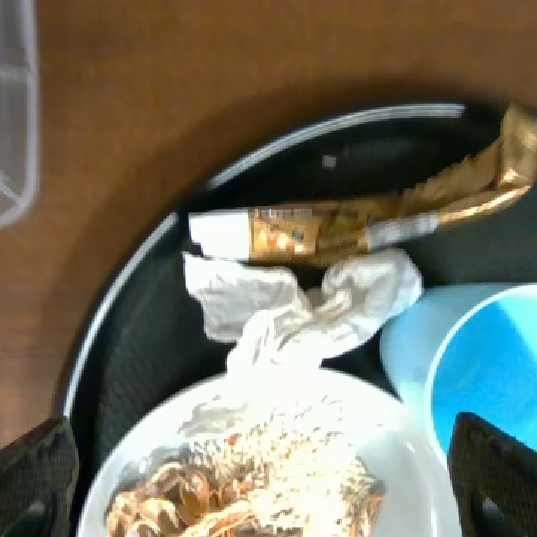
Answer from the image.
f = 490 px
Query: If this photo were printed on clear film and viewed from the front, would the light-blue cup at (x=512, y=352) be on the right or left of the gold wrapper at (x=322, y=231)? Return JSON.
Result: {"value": "right"}
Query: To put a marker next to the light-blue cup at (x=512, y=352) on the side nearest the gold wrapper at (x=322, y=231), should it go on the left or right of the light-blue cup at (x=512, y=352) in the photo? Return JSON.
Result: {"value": "left"}
